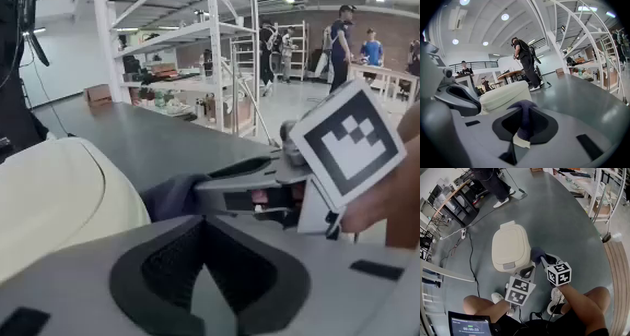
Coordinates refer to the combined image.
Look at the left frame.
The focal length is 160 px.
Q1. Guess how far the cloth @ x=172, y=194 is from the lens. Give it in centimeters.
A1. around 18.3 cm

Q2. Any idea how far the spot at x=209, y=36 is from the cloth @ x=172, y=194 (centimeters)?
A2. around 177.9 cm

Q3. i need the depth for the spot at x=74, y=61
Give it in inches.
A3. around 134.5 in

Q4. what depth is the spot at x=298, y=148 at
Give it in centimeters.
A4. around 10.4 cm

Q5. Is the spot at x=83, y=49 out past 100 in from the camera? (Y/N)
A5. Y

